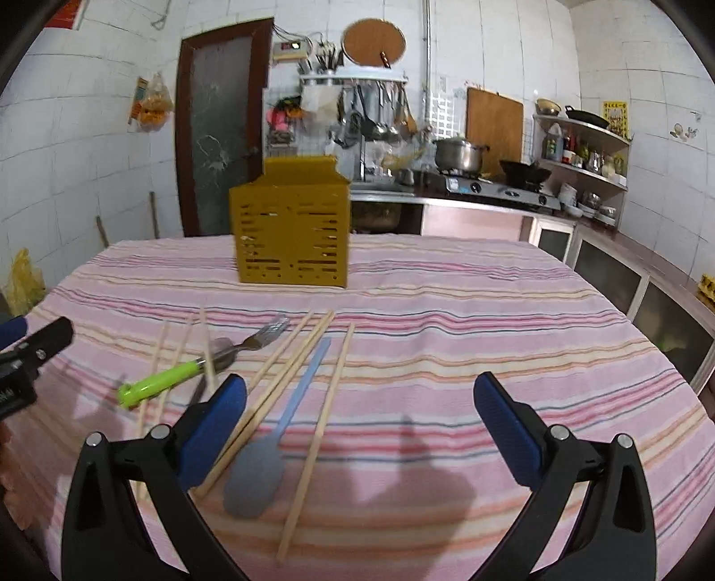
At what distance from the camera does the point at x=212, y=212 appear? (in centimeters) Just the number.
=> 156.2
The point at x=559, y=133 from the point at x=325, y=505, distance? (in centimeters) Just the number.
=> 206.3
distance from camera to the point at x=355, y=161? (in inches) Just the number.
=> 55.7
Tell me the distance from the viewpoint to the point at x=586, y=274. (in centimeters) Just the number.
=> 109.2
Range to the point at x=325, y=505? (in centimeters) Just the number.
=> 12.0
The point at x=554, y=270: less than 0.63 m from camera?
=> Yep.
